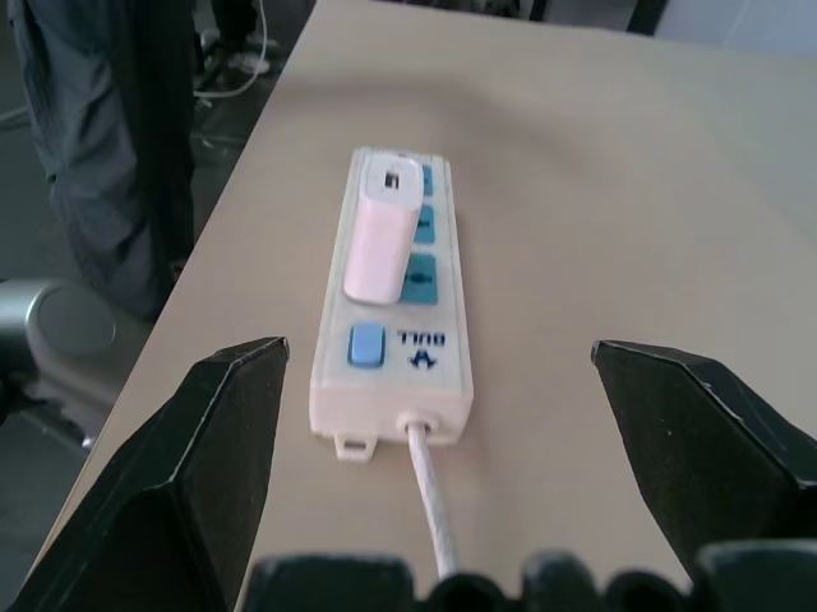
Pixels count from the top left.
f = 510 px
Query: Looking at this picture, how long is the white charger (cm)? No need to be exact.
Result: About 6 cm.
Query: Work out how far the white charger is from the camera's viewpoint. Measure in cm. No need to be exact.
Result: Somewhere near 18 cm.
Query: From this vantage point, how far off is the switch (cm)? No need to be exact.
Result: It's 18 cm away.
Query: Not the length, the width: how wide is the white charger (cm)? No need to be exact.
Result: The white charger: about 2 cm.
